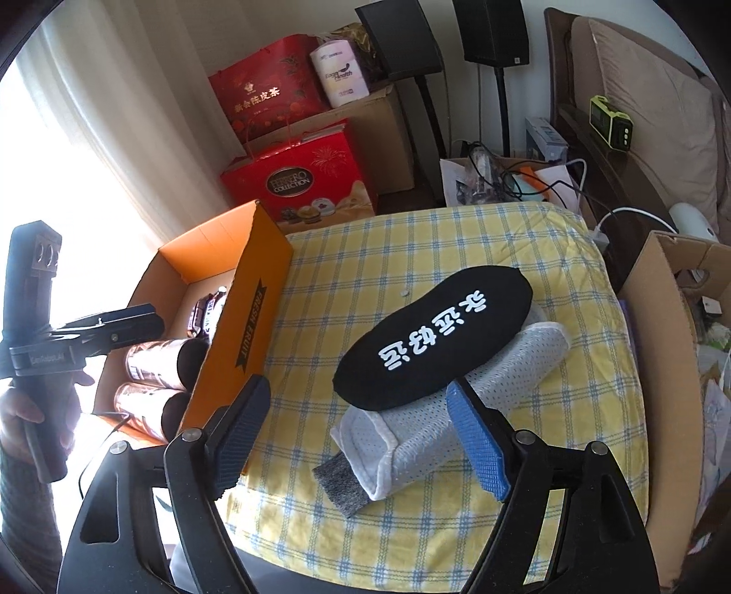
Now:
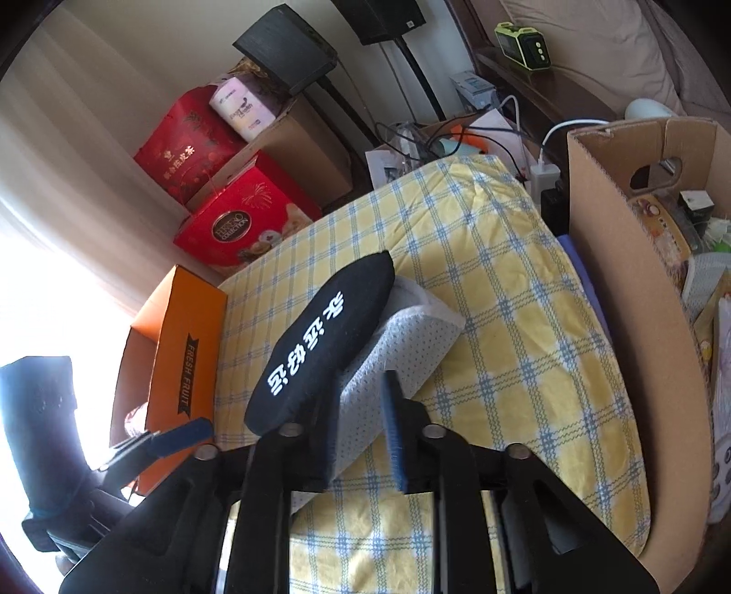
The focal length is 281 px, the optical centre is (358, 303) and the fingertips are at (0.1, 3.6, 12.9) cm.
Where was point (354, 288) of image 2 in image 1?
[496, 292]
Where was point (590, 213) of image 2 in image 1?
[644, 290]
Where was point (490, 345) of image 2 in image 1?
[572, 365]
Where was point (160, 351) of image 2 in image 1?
[233, 288]
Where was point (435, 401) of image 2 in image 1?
[530, 400]
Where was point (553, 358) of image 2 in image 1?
[610, 385]
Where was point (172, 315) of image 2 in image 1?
[249, 252]
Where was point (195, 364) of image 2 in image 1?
[259, 313]
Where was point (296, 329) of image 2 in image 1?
[419, 310]
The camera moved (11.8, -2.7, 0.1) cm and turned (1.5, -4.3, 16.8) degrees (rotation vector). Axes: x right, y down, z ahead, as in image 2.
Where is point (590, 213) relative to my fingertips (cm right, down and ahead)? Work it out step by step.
In image 1: (644, 290)
Lens distortion: too large to triangulate
Depth by eye ≈ 15.3 cm
Right of the camera ≈ 17.8 cm
Down from the camera ≈ -6.9 cm
From the fingertips = (right, down, depth) − fingertips = (17.8, -6.9, 15.3) − (0.1, 3.6, 12.9) = (17.7, -10.5, 2.4) cm
Between the fingers? no
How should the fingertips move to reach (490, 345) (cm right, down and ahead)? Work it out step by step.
In image 1: (572, 365)
Lens distortion: too large to triangulate
Depth by eye ≈ 16.9 cm
Right of the camera ≈ 8.7 cm
Down from the camera ≈ 2.8 cm
From the fingertips = (right, down, depth) − fingertips = (8.7, 2.8, 16.9) − (0.1, 3.6, 12.9) = (8.6, -0.8, 4.0) cm
Between the fingers? no
